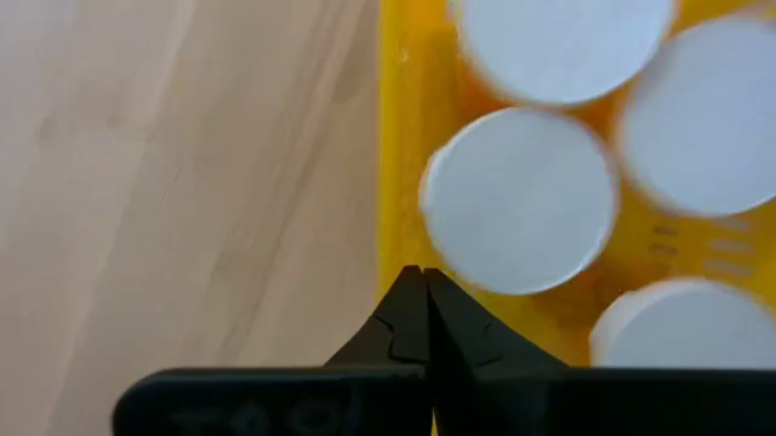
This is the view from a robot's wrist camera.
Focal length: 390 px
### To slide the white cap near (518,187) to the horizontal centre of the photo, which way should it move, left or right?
left

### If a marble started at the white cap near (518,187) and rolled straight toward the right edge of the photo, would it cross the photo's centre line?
no

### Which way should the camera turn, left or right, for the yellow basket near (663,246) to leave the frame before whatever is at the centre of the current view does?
left

